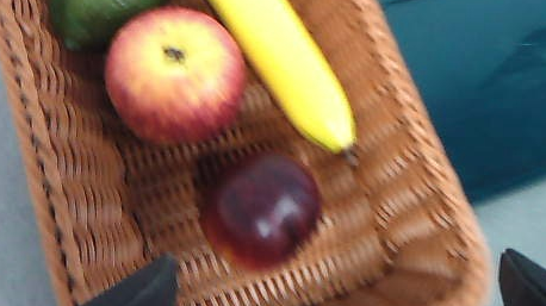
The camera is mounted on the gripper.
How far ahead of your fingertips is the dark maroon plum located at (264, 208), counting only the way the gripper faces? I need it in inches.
4.7 in.
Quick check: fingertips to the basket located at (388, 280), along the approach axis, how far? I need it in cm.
15.4 cm.
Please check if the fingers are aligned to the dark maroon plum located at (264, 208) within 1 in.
No.
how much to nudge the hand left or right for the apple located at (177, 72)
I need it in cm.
7.9 cm to the left.
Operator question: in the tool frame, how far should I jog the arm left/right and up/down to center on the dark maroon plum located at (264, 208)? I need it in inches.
1.4 in to the left and 1.9 in down.
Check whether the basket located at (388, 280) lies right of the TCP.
Yes.
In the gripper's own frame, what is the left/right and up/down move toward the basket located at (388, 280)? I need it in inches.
1.0 in to the right and 4.4 in down.
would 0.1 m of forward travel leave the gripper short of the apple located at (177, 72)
Yes.
